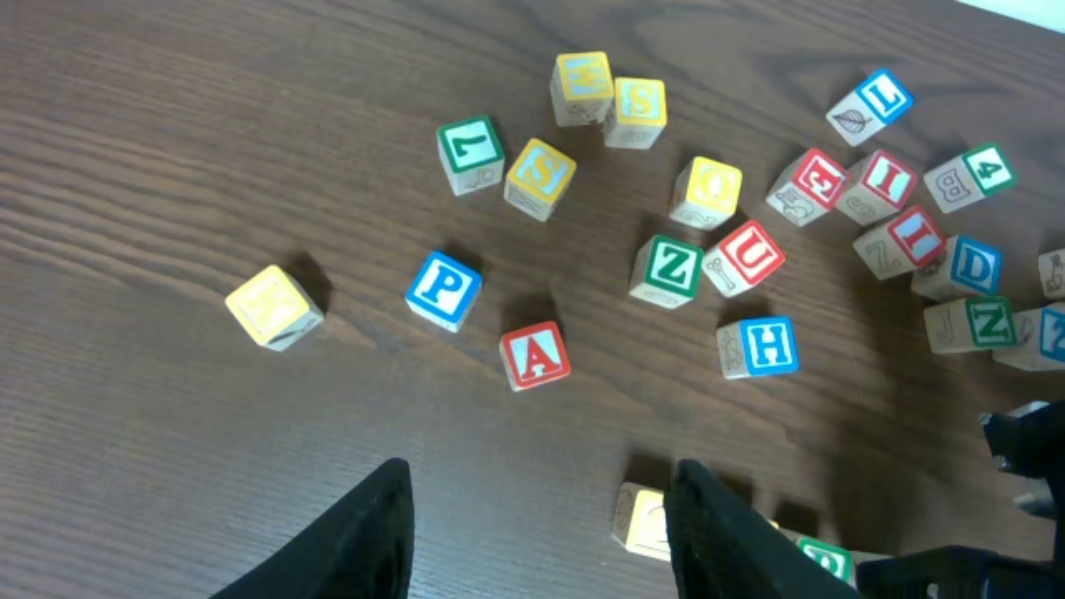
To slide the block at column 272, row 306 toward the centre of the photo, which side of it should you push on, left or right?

left

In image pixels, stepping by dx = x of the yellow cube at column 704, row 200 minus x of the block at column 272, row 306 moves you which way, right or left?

right

